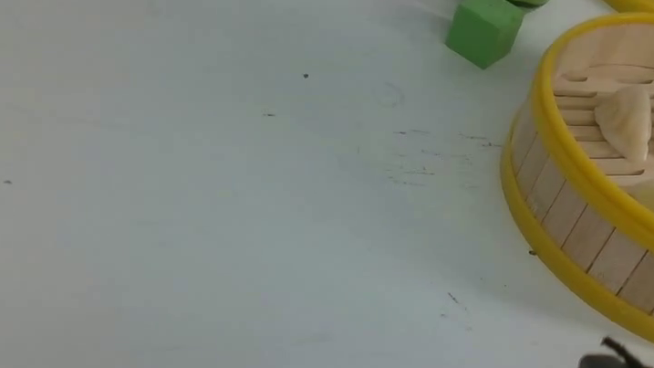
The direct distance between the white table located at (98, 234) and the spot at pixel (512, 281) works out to 211 millimetres.
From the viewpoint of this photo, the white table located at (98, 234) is 402 millimetres away.
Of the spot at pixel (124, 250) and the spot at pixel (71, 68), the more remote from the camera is the spot at pixel (71, 68).
